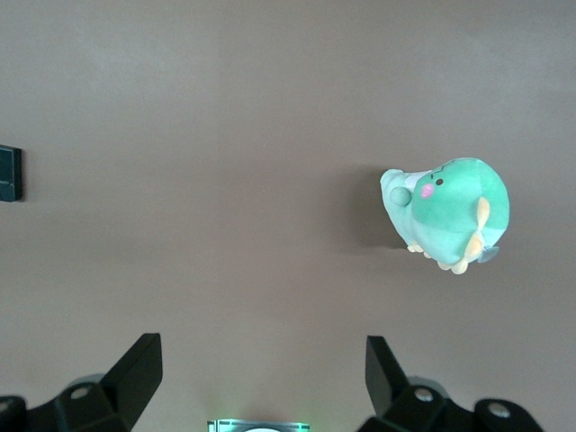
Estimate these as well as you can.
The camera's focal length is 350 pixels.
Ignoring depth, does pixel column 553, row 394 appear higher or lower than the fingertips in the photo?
Lower

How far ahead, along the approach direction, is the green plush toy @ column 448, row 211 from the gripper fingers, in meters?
0.219 meters

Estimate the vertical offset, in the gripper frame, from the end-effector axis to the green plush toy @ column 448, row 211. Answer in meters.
Up: 0.041 meters

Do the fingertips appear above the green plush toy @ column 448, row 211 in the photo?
No

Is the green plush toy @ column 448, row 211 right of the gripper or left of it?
Right

